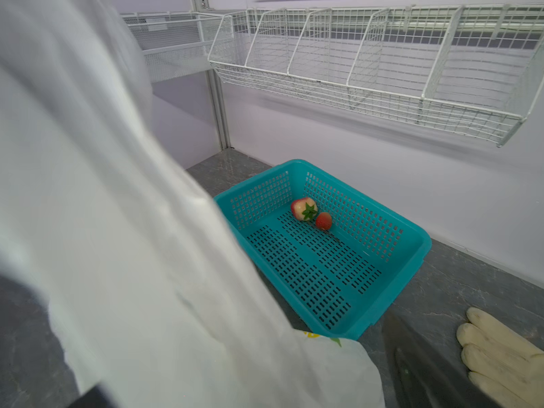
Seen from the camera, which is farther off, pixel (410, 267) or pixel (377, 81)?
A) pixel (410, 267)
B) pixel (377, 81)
B
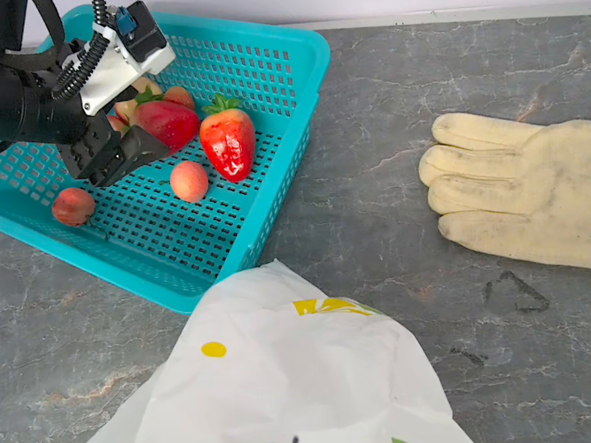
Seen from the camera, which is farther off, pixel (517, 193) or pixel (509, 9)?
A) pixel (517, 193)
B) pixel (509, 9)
B
